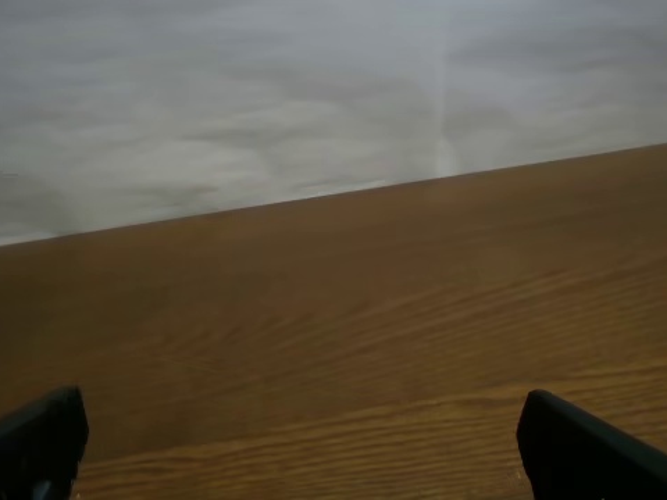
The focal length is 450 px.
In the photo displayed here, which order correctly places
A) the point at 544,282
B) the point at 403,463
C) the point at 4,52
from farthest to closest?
the point at 4,52
the point at 544,282
the point at 403,463

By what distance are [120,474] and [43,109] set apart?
464 mm

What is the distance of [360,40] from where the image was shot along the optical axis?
1.854 ft

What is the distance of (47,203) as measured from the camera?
58.3cm

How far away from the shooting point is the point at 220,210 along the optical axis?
0.638m

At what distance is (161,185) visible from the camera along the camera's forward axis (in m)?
0.603

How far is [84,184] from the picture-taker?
581 mm

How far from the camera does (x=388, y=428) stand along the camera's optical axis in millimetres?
301

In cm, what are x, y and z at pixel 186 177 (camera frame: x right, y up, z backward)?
(-20.2, 10.0, -60.5)

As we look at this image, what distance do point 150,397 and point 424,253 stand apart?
0.304m

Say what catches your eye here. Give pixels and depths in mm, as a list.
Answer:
- pale grey wall (211, 97): 563 mm

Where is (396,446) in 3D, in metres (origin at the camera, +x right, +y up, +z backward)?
(0.039, -0.124, -0.288)

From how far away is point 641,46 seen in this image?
0.637 m

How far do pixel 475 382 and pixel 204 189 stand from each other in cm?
44.1

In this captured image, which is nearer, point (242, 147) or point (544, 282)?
point (544, 282)

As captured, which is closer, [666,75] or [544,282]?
[544,282]

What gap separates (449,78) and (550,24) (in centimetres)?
14.1

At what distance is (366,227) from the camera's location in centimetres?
55.5
